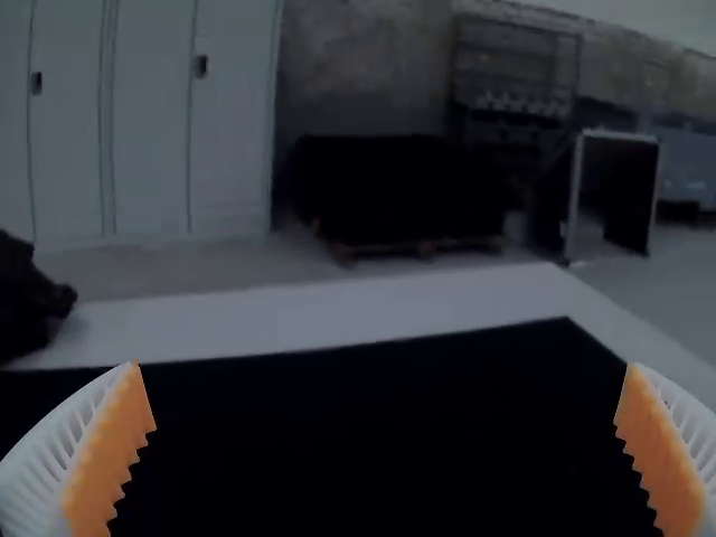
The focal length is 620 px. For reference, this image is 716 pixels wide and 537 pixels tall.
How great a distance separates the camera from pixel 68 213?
3.028m

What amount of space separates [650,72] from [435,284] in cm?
404.5

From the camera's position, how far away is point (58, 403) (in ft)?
2.286

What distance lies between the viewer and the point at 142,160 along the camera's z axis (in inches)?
121.78

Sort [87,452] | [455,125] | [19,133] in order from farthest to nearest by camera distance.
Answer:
[455,125]
[19,133]
[87,452]

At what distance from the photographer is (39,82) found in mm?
2671

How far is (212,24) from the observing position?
2921 mm

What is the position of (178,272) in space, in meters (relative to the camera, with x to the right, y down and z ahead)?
(-1.076, -0.036, 2.973)

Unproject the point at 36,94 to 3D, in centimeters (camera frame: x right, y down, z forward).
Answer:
(-194.2, -101.5, 268.9)

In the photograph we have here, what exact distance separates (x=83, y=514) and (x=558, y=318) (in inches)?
42.55

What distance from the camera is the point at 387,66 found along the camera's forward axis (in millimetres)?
3850

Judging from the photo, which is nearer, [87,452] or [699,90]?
[87,452]

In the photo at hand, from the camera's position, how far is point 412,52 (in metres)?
3.860

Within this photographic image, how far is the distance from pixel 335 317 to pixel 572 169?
2616 millimetres

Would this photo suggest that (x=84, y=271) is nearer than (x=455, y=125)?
Yes

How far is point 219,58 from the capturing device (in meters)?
3.022

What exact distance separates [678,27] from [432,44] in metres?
2.182

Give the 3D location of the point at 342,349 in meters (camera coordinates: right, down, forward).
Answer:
(-0.072, 0.106, 0.934)

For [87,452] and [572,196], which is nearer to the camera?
[87,452]

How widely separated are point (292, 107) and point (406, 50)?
0.848 metres

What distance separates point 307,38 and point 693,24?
3.196 m

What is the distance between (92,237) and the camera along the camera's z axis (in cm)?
313.6

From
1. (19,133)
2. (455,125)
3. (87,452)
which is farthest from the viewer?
(455,125)
